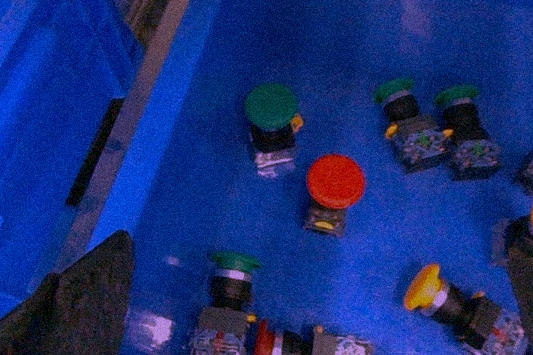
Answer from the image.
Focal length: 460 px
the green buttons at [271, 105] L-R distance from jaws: left 1.0 centimeters
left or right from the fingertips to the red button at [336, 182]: right
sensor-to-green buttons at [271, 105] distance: 32.9 centimeters
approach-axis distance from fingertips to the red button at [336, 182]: 17.2 centimeters
